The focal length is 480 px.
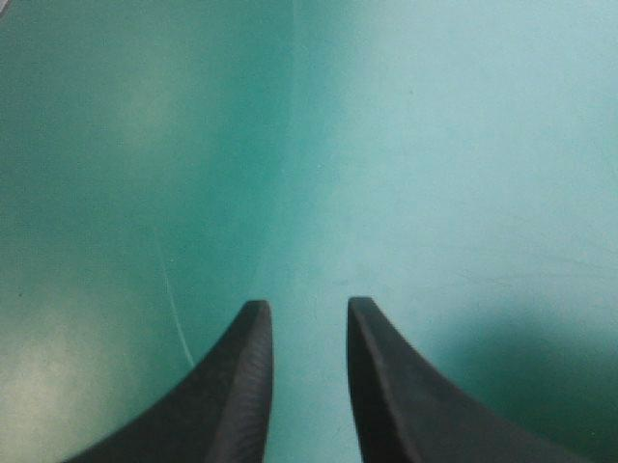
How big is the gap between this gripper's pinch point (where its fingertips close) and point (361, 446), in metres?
0.03

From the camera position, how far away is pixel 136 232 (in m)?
0.24

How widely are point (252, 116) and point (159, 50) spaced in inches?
2.59

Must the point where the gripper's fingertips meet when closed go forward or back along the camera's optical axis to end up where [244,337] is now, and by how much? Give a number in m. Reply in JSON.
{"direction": "back", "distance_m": 0.025}

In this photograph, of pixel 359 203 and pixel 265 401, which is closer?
pixel 265 401

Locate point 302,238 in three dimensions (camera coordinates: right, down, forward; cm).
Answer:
(-0.2, 1.6, 24.7)

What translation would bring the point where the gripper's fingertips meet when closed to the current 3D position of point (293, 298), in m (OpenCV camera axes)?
(-0.008, 0.014, 0.117)

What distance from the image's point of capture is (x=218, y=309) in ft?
0.76

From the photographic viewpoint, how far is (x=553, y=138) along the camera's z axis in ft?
0.93

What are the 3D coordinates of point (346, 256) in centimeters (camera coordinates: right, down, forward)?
(2.1, 2.5, 24.7)

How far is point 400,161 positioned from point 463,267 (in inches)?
2.62

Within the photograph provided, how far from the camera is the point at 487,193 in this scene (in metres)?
0.27

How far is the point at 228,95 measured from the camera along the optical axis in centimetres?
26.8

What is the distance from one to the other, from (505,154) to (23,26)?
0.923 ft

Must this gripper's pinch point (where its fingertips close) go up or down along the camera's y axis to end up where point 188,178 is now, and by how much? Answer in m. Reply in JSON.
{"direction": "up", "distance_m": 0.047}

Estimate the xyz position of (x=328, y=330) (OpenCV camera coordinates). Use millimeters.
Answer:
(11, 60, 234)

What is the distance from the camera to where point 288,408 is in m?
0.22

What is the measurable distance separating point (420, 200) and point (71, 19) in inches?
8.69

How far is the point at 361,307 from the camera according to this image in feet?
0.36

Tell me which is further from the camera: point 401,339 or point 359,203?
point 359,203

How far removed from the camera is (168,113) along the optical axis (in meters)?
0.26

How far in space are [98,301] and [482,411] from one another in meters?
0.20

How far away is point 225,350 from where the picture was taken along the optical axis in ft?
0.30

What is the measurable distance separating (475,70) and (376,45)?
0.06 m
